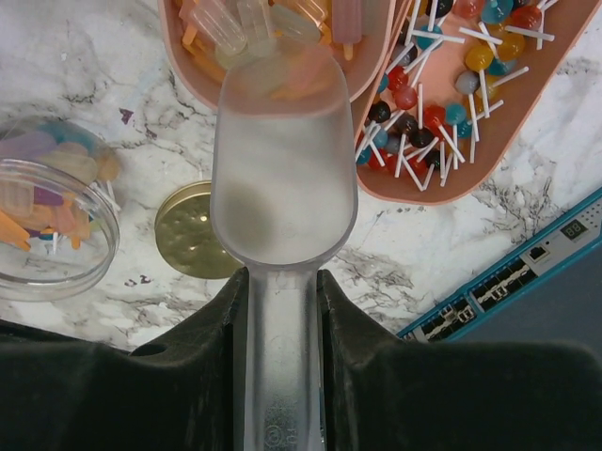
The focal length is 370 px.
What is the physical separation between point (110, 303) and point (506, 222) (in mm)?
355

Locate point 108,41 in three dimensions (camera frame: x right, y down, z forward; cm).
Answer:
(-10.0, -9.6, 18.7)

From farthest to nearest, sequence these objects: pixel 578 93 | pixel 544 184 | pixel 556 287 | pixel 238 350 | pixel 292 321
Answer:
1. pixel 556 287
2. pixel 544 184
3. pixel 578 93
4. pixel 292 321
5. pixel 238 350

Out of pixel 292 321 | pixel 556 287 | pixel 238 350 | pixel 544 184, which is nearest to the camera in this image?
pixel 238 350

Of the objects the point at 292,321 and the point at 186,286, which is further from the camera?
the point at 186,286

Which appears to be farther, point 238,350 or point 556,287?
point 556,287

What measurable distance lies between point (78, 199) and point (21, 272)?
0.113 meters

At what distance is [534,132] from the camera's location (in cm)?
27.9

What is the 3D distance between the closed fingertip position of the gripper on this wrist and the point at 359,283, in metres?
0.213

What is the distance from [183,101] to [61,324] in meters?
0.224

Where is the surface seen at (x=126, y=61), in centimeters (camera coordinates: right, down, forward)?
(-9.5, -8.9, 19.4)

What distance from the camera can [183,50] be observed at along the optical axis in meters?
0.174

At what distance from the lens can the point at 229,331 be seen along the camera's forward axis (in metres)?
0.085

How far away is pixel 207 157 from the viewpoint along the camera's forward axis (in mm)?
239

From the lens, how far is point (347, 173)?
0.138m

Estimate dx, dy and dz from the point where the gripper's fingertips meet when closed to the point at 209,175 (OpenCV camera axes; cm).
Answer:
(-5.8, -5.5, 9.8)

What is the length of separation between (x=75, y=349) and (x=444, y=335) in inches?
15.63

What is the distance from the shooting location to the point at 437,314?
1.301 ft

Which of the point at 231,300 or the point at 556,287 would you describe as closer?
the point at 231,300

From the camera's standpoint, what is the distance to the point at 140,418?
46mm

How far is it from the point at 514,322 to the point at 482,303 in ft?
0.137

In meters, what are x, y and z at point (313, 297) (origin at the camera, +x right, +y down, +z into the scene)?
(0.004, 0.025, 0.133)

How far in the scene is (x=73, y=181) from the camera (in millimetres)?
199

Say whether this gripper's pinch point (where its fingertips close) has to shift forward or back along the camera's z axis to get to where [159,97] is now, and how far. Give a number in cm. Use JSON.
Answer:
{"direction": "forward", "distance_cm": 6.0}

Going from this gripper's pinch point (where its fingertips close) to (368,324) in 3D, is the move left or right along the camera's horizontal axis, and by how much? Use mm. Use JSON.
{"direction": "right", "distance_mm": 21}

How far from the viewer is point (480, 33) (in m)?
0.203

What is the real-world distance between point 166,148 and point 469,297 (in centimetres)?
32.0
